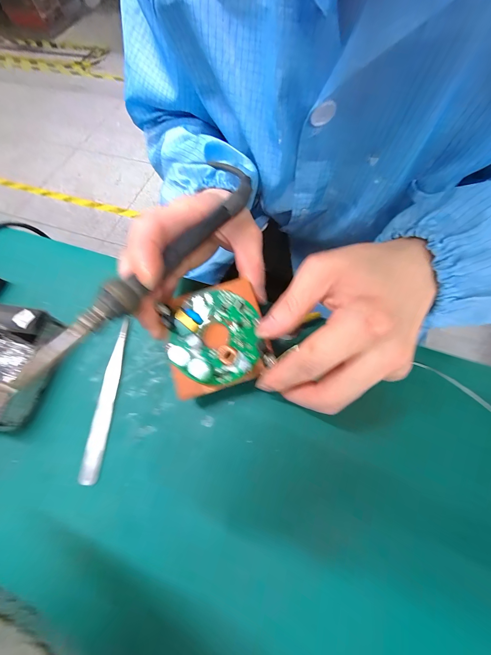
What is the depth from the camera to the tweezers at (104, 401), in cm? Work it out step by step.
Opposite edges: (126, 317), (86, 486)
Actual span across the line of sight ≈ 13.9 cm
Apparent span = sqrt((126 - 86)^2 + (486 - 317)^2) = 174 px
Focal length ≈ 250 px
Depth = focal length * actual span / apparent span = 250 * 13.9 / 174 = 20.0 cm
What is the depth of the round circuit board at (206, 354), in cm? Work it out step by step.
Opposite edges: (213, 288), (213, 386)
Actual span across the line of sight ≈ 6.6 cm
Apparent span = 386 - 288 = 98 px
Depth = focal length * actual span / apparent span = 250 * 6.6 / 98 = 16.8 cm
